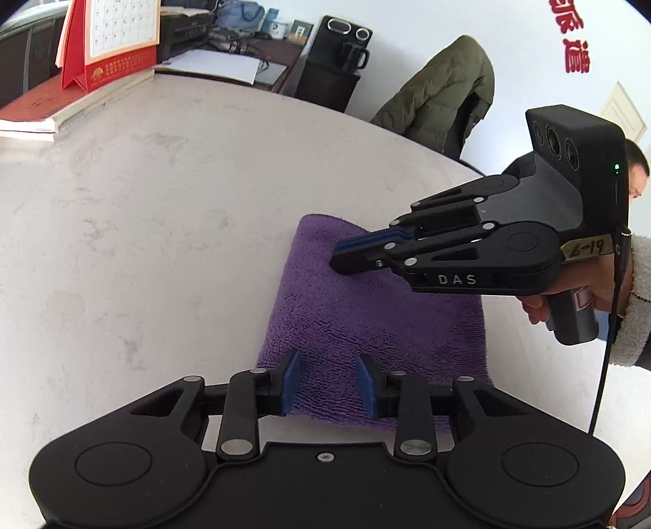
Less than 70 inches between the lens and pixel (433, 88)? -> yep
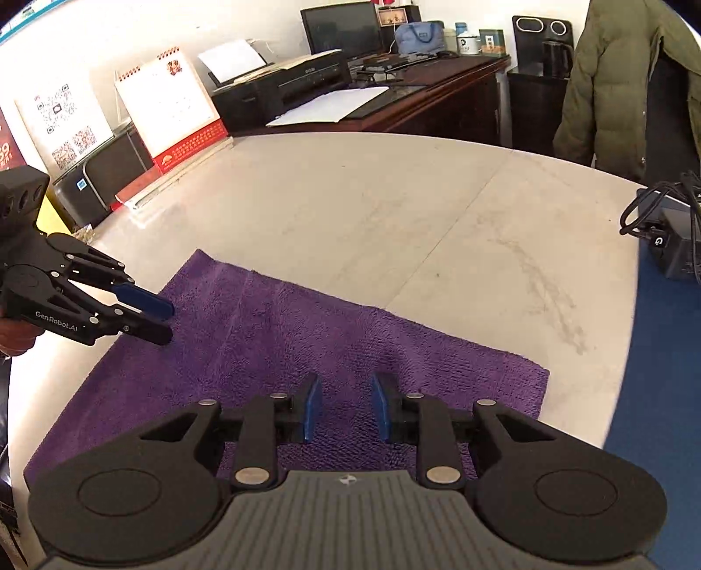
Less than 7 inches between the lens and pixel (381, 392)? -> yep
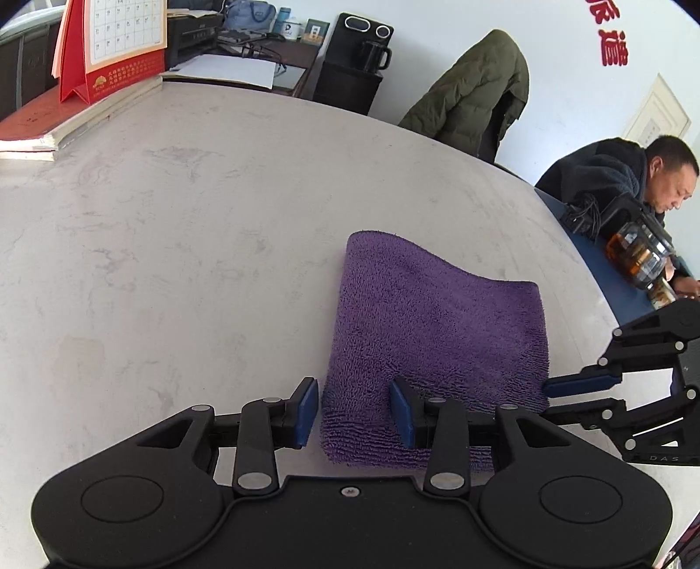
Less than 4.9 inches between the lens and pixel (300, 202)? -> nope
